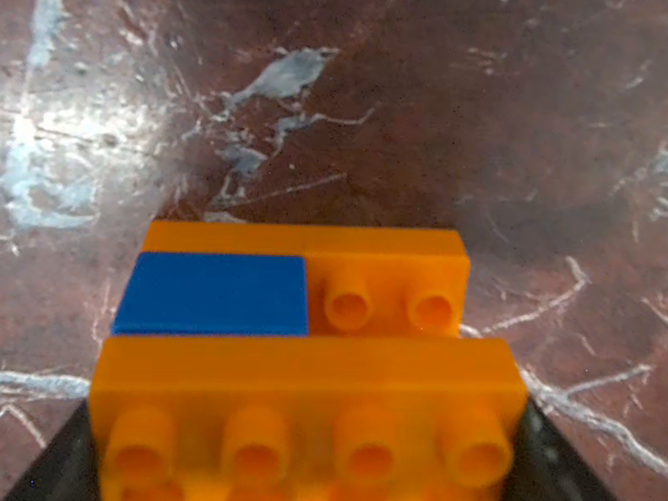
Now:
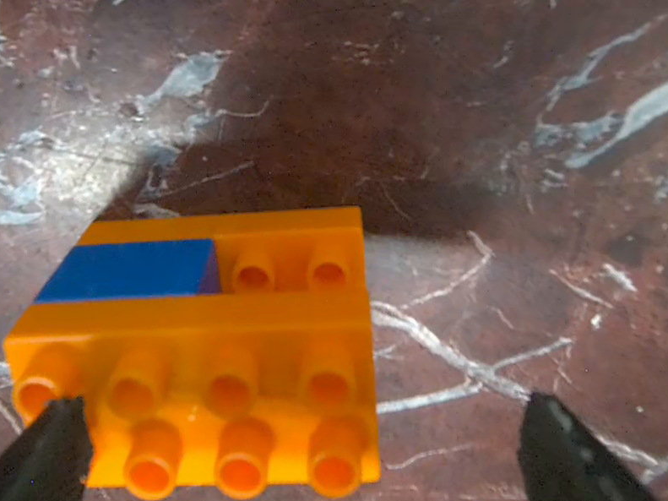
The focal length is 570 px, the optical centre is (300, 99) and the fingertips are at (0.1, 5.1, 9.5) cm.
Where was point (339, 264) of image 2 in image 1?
[445, 297]
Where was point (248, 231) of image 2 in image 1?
[343, 251]
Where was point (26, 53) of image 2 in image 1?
[93, 34]
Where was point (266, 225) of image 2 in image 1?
[362, 245]
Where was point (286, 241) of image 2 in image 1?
[387, 266]
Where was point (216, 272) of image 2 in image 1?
[309, 297]
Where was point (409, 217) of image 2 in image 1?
[507, 240]
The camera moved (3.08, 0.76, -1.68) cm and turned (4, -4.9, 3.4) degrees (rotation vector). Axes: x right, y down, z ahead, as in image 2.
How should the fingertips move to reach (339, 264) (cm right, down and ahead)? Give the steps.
Match in image 1: (445, 297)
Lens distortion: small
With the camera's turn undone = (445, 297) rotated by (-4, 4.9, -3.4) degrees = (516, 338)
Disparity in x = 516 - 339 = 177 px
Pixels from centre = 516 - 300 = 216 px
Depth = (focal length × move right - pixels from centre × move ahead) / disparity = (570 × 3.08 - 216 × (-1.68)) / 177 = (1755.6 - (-362.88)) / 177 = 2118.48 / 177 = 12.0 cm
Right of the camera ≈ 0.8 cm
Down from the camera ≈ 3.2 cm
Offset = (right, down, depth) - fingertips = (0.8, 3.2, 12.0) - (0.1, 5.1, 9.5) = (0.7, -1.9, 2.5) cm
Between the fingers? no
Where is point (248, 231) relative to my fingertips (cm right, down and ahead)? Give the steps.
Match in image 1: (343, 251)
Lens distortion: small
With the camera's turn undone = (343, 251) rotated by (-4, 4.9, -3.4) degrees = (404, 292)
Disparity in x = 404 - 248 = 156 px
Pixels from centre = 404 - 300 = 104 px
Depth = (focal length × move right - pixels from centre × move ahead) / disparity = (570 × 3.08 - 104 × (-1.68)) / 156 = (1755.6 - (-174.72)) / 156 = 1930.32 / 156 = 12.4 cm
Right of the camera ≈ -1.1 cm
Down from the camera ≈ 2.7 cm
Offset = (right, down, depth) - fingertips = (-1.1, 2.7, 12.4) - (0.1, 5.1, 9.5) = (-1.2, -2.4, 2.9) cm
Between the fingers? no
